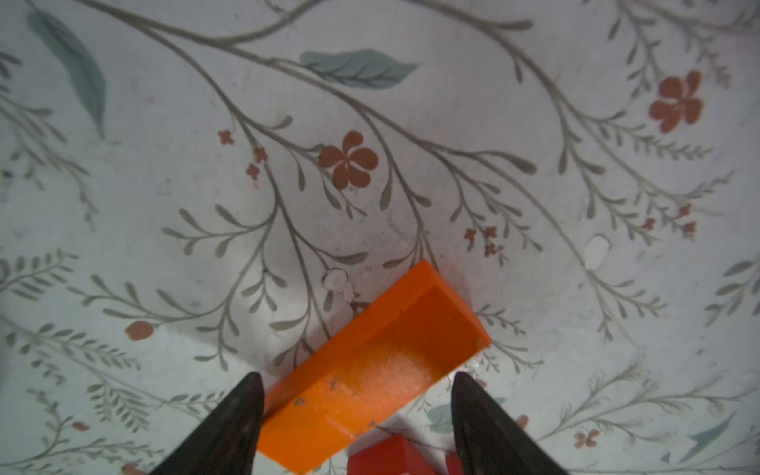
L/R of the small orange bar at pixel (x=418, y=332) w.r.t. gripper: right
